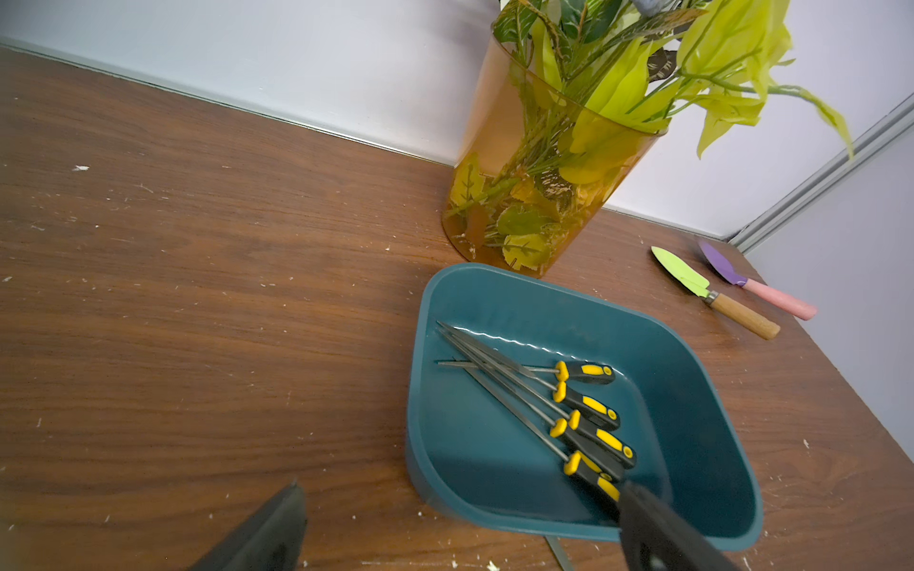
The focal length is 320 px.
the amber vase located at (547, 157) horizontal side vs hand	Right.
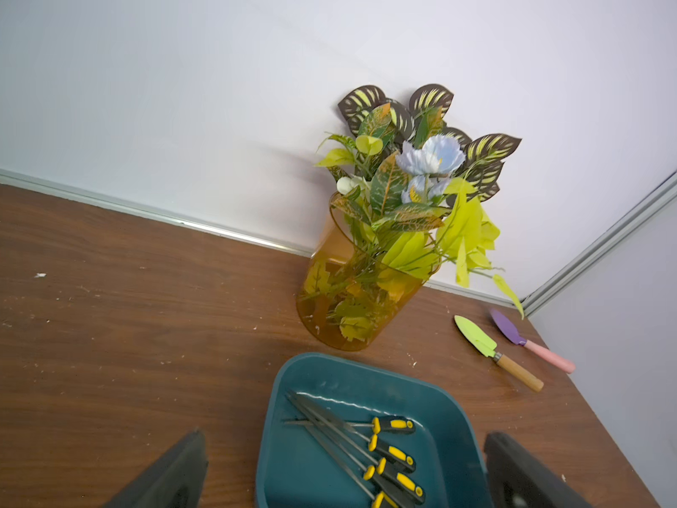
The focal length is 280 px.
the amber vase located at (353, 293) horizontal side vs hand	Right.
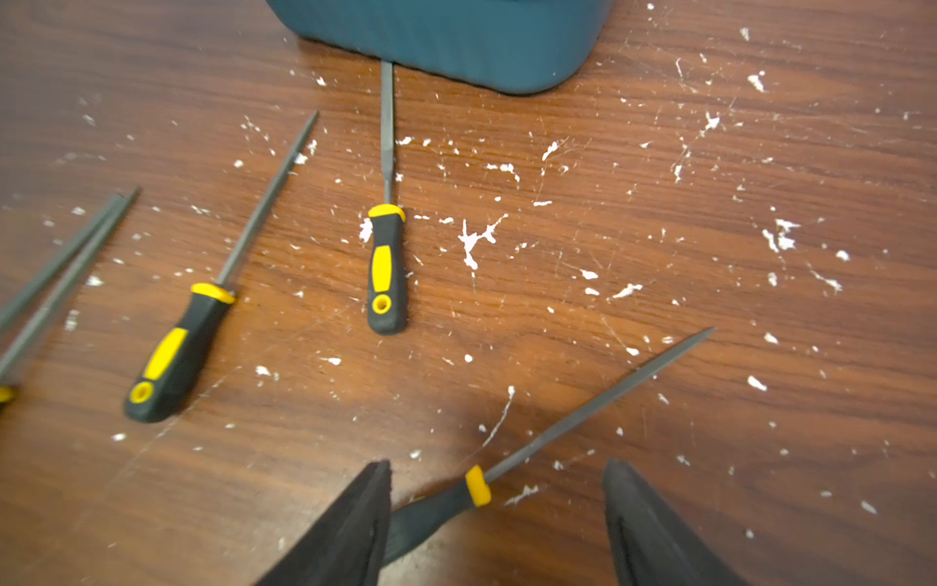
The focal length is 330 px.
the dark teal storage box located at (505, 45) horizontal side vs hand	Right.
